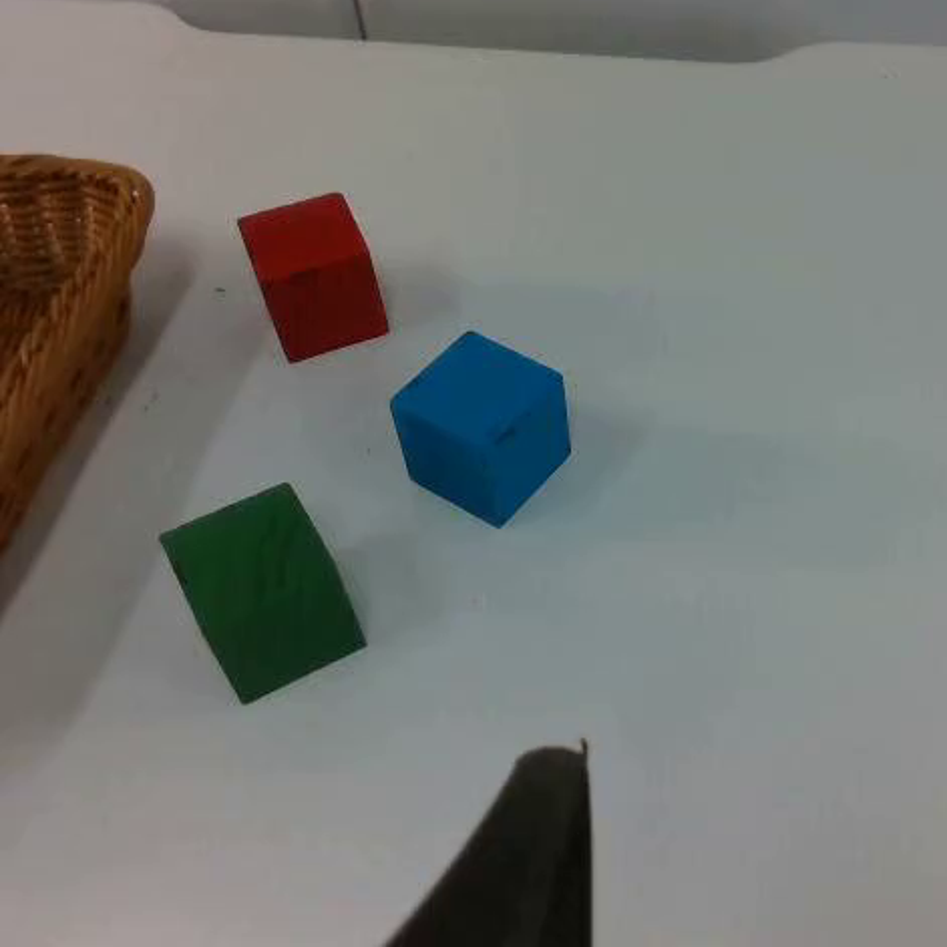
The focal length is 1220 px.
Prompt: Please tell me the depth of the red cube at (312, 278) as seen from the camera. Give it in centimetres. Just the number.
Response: 54.1

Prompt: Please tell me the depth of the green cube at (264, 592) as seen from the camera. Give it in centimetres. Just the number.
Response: 42.4

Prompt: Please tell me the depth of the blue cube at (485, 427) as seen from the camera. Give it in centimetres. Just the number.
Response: 47.1

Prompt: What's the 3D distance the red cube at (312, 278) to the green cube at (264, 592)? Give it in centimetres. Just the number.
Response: 17.5

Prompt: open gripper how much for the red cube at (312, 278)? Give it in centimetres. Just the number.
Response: 4.8

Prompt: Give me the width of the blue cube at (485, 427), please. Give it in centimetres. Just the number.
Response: 7.4

